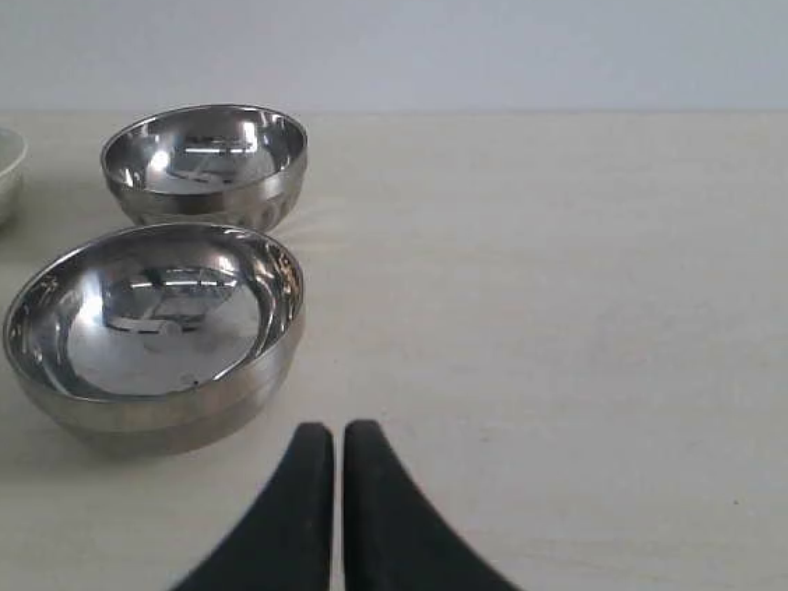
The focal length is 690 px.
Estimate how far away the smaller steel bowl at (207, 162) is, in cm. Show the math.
Physical size ≈ 13.3 cm
Edges: (100, 158), (305, 172)
Size in pixels = √((305 − 100)² + (172 − 158)²) = 205 px
Distance = focal length × physical size ÷ size in pixels = 690 × 13.3 ÷ 205 = 44.8 cm
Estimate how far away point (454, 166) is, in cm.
57.5
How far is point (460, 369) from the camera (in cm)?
37.9
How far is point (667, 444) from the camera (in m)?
0.334
